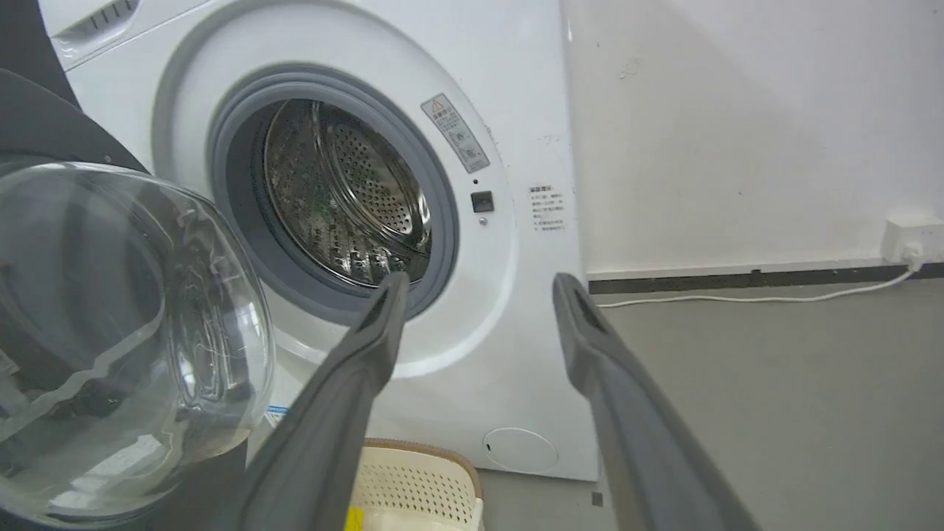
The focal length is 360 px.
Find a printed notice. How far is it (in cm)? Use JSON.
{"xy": [546, 198], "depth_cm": 33.9}
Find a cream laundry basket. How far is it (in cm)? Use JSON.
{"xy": [417, 487], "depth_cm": 54.9}
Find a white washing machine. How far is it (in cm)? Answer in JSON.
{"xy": [414, 161], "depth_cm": 37.1}
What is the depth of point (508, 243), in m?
0.392
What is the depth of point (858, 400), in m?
0.562
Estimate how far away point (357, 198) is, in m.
0.809
